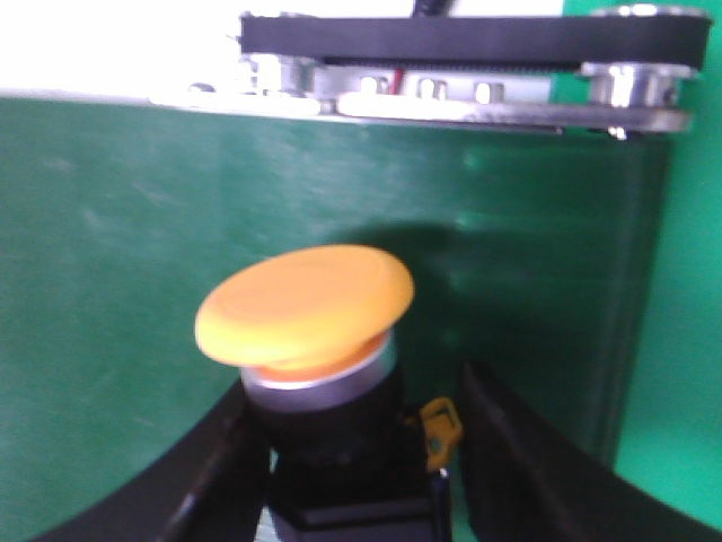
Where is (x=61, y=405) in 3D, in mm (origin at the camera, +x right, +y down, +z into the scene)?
(-88, 44, 166)

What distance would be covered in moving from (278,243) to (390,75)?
0.055 metres

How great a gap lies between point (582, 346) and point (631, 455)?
98mm

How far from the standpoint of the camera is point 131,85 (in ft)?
0.660

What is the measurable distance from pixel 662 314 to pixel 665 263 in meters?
0.018

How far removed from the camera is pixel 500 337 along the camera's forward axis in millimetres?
143

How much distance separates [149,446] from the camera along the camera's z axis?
0.165 meters

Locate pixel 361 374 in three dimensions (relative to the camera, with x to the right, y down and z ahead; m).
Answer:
(0.001, 0.019, 0.091)

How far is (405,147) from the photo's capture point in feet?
0.444

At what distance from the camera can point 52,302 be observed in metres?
0.159

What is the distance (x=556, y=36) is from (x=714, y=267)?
0.367 ft

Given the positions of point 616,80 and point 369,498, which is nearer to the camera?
point 369,498

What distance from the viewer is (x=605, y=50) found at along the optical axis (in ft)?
0.417

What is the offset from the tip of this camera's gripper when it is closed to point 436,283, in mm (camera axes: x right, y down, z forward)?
(17, -25, 25)

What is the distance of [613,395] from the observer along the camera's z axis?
14.4cm

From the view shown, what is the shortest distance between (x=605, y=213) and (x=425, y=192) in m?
0.043

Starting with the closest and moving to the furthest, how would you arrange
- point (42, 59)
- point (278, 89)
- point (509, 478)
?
point (509, 478) → point (278, 89) → point (42, 59)

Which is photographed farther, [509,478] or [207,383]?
[207,383]

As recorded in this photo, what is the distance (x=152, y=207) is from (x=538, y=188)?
0.324 feet

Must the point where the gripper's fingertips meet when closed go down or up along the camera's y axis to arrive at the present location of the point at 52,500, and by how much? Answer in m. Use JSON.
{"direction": "down", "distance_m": 0.044}

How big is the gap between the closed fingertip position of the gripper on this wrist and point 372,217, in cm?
4.8

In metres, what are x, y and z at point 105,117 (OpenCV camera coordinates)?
(-0.065, -0.036, 0.145)

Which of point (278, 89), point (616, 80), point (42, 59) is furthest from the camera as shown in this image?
point (42, 59)

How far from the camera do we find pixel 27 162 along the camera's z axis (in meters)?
0.150

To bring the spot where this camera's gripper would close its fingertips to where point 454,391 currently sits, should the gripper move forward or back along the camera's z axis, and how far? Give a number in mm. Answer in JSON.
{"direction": "back", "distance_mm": 17}

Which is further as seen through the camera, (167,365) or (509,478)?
(167,365)

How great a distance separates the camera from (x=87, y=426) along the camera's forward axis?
0.166 metres
